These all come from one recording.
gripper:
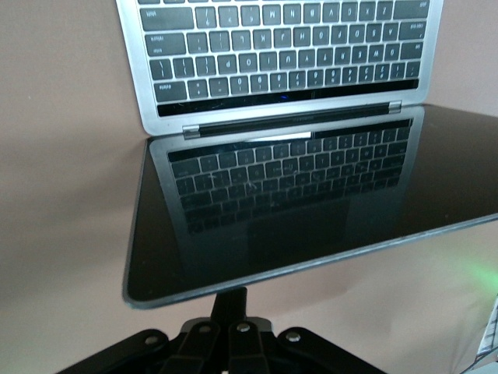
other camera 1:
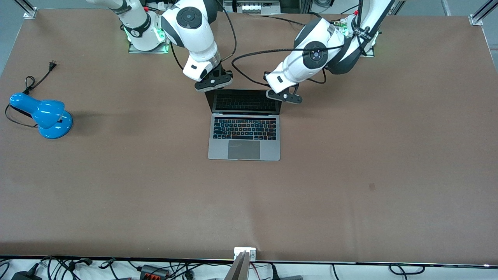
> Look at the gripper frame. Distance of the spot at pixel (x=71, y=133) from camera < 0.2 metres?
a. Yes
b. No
b.
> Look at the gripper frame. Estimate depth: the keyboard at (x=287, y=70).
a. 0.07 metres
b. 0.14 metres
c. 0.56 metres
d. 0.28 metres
d.
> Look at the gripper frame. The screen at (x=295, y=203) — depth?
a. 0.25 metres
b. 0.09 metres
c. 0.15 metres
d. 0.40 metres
c.
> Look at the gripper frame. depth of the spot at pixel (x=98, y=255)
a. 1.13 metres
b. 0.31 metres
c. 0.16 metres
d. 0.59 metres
b.
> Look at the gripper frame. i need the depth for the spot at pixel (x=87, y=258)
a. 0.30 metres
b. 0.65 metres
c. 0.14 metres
a.
